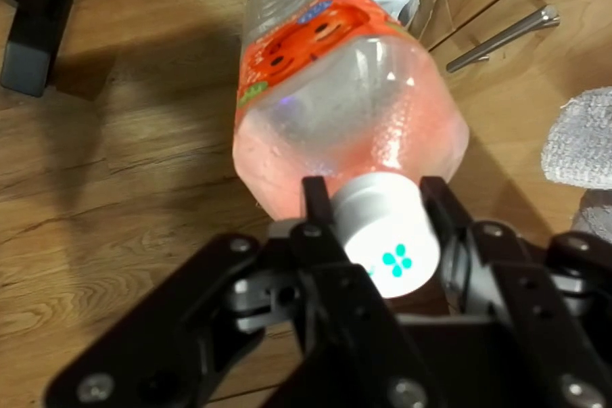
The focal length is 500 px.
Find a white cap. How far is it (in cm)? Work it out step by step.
Location: (384, 231)
Endpoints: (364, 174), (407, 293)
Apparent size = sqrt((407 - 364)^2 + (293 - 174)^2) = 127 px
Physical size: about 4.0 cm
Depth = focal length * physical size / apparent size = 500 * 4.0 / 127 = 15.7 cm
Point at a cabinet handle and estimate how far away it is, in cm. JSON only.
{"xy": [544, 19], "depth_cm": 36.3}
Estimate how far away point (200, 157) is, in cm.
97.1
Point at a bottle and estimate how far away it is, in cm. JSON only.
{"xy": [348, 118], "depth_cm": 18.8}
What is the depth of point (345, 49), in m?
0.20
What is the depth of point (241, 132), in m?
0.21
